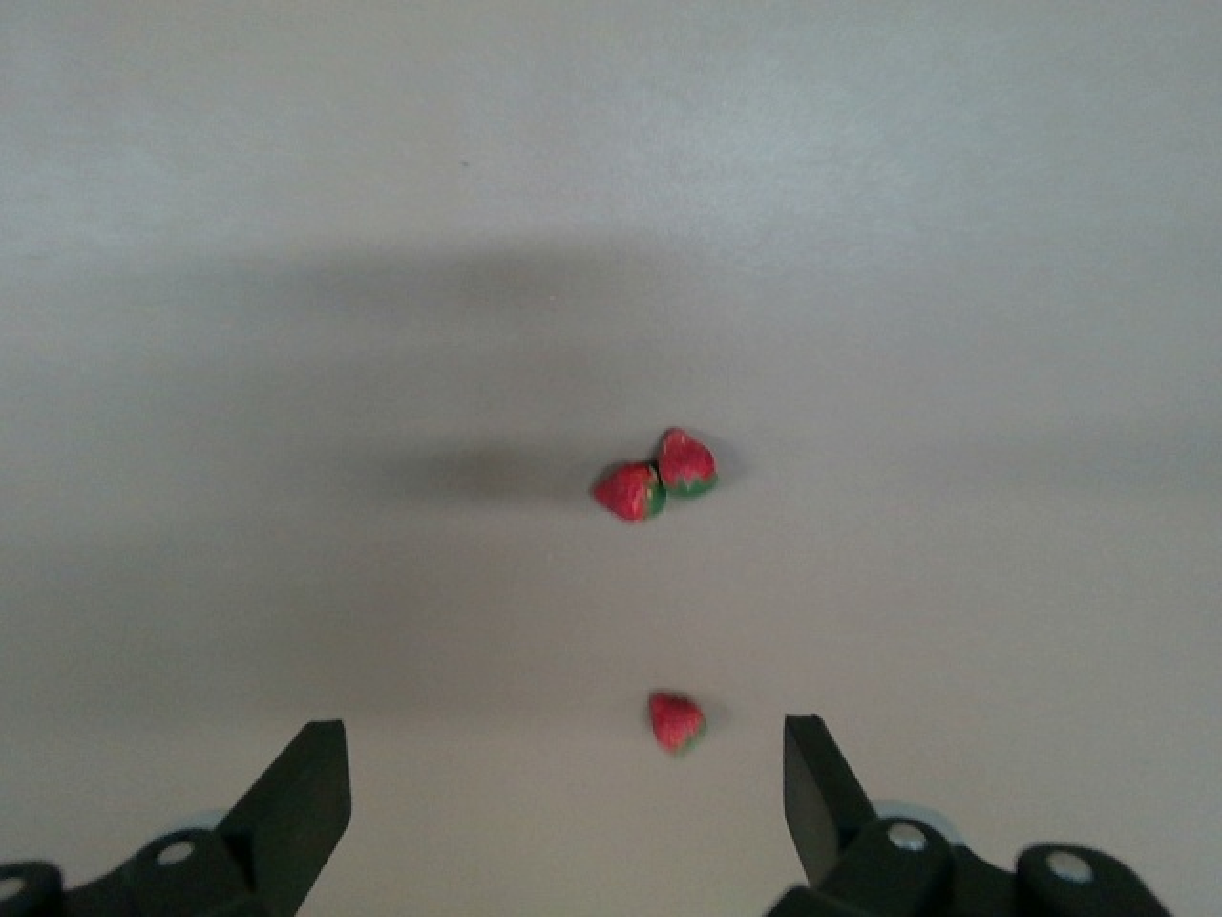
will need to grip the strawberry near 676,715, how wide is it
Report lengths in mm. 32mm, roughly.
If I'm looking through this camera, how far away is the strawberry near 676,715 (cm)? Approximately 44.4cm.
